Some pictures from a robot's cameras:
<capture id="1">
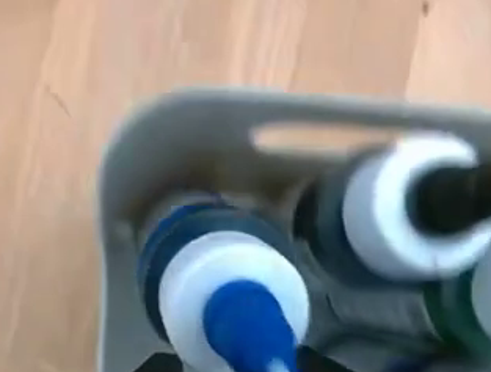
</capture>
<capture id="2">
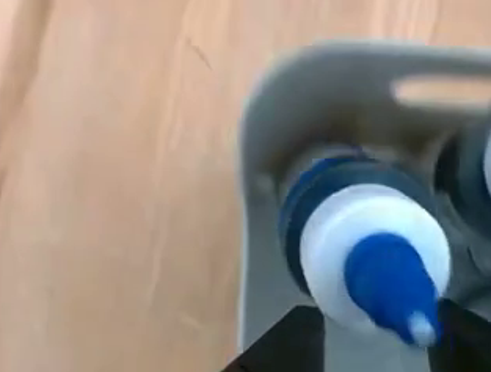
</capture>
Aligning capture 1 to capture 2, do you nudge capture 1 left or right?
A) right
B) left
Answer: A
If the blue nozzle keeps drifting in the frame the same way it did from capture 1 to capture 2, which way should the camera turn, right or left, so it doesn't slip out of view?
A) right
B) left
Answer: A
